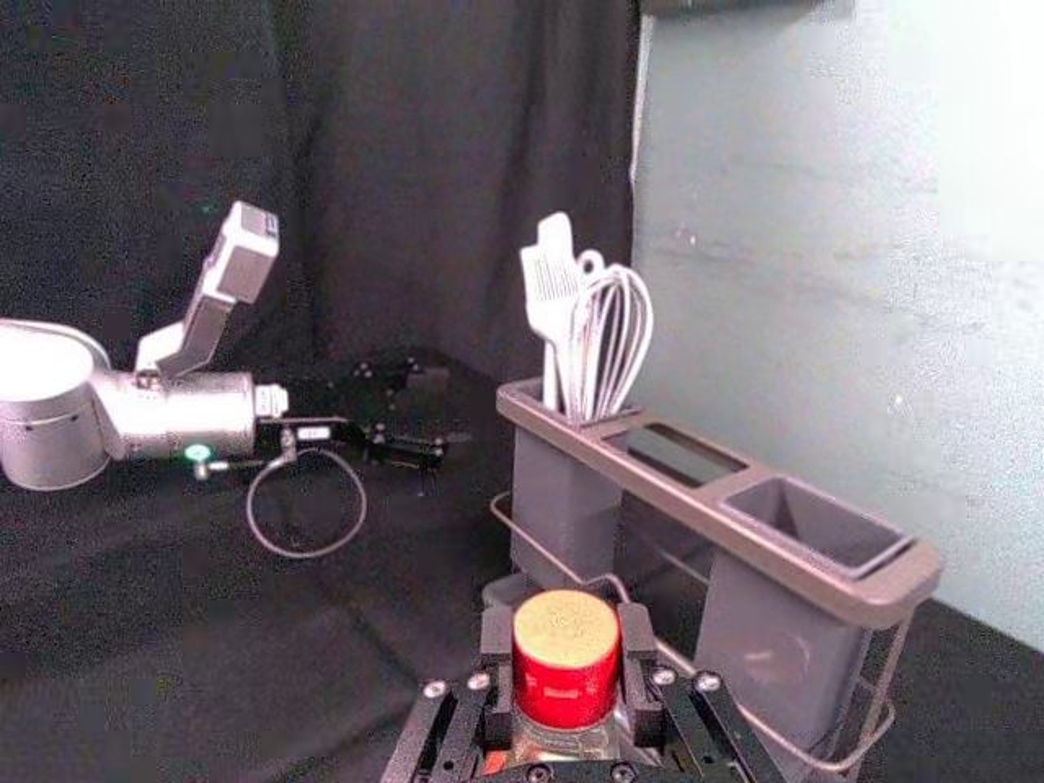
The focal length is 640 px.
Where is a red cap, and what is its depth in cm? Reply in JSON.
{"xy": [566, 628], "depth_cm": 14.4}
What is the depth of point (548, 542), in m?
0.385
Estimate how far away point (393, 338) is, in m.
0.952
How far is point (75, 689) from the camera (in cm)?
36.4
